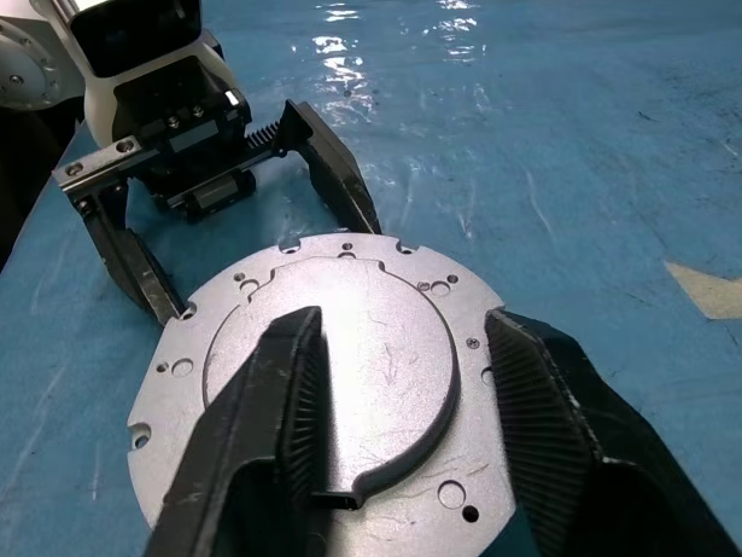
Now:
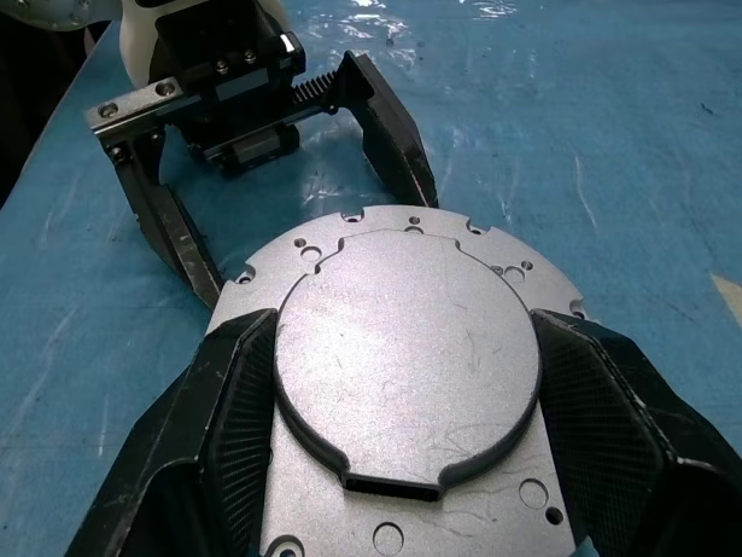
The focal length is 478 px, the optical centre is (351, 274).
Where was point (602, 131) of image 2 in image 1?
[550, 146]
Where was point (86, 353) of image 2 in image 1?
[78, 405]
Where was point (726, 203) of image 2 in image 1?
[672, 196]
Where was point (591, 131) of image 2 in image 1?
[539, 147]
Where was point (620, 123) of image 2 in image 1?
[566, 138]
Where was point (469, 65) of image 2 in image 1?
[422, 104]
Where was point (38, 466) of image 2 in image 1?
[33, 518]
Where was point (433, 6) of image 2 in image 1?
[386, 57]
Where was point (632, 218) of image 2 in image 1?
[585, 220]
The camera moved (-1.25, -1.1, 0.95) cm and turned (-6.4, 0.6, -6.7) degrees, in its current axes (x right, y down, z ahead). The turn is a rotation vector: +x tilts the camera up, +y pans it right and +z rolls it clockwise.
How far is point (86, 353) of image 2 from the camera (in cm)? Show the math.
Match in image 1: (78, 405)
Lens distortion: small
Corrected for the turn = (78, 405) rotated by (6.4, -0.6, 6.7) degrees = (67, 318)
Disparity in y = 318 - 353 = -35 px
Pixels from centre = 318 - 274 = 44 px
Depth = (focal length * move down - pixels from centre * move ahead) / disparity = (478 * (-1.1) - 44 * 0.95) / (-35) = (-525.8 - 41.8) / (-35) = -567.6 / (-35) = 16.2 cm
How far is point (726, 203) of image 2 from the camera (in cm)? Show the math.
Match in image 1: (672, 196)
Lens distortion: small
Corrected for the turn = (672, 196) rotated by (6.4, -0.6, 6.7) degrees = (681, 180)
Disparity in x = 681 - 726 = -45 px
Pixels from centre = 681 - 351 = 330 px
Depth = (focal length * move right - pixels from centre * move ahead) / disparity = (478 * (-1.25) - 330 * 0.95) / (-45) = (-597.5 - 313.5) / (-45) = -911 / (-45) = 20.2 cm
